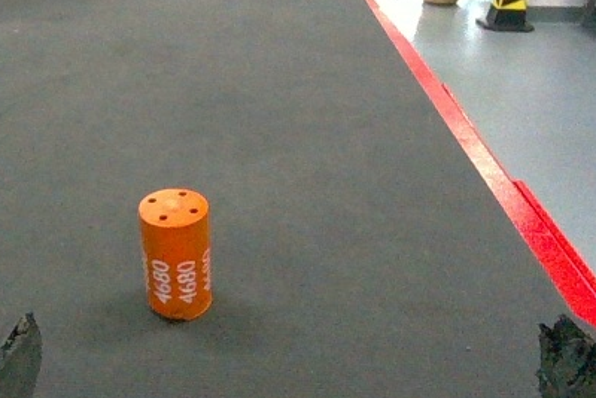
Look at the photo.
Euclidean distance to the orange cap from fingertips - 27.0 cm
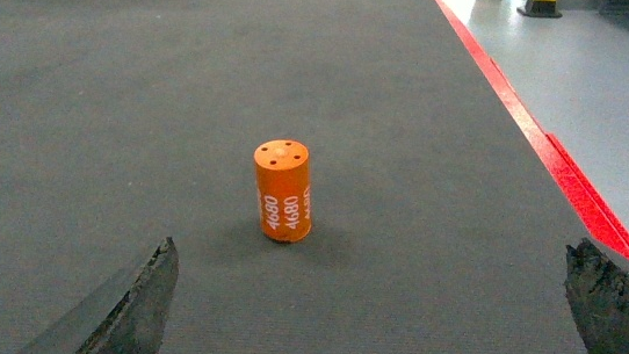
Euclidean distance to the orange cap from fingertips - 27.0 cm
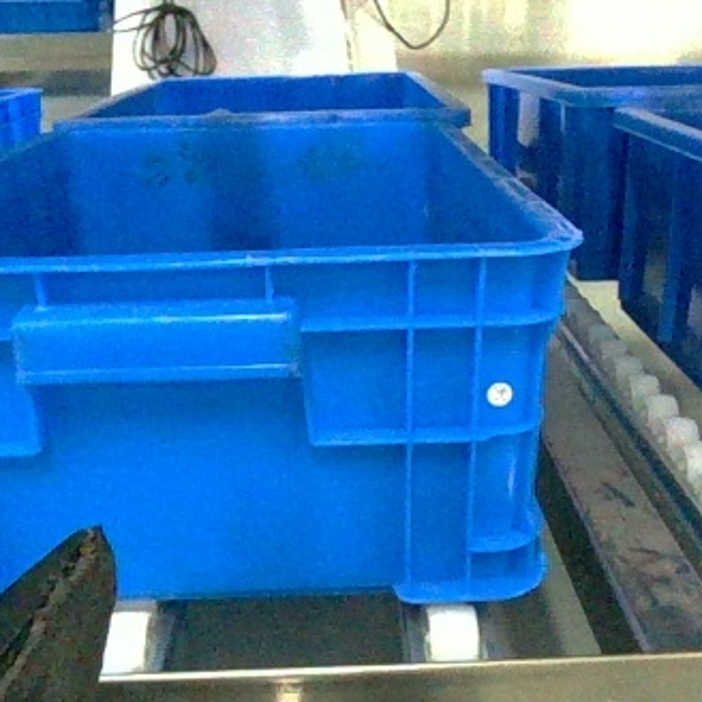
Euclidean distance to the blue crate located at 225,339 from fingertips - 21.9 cm
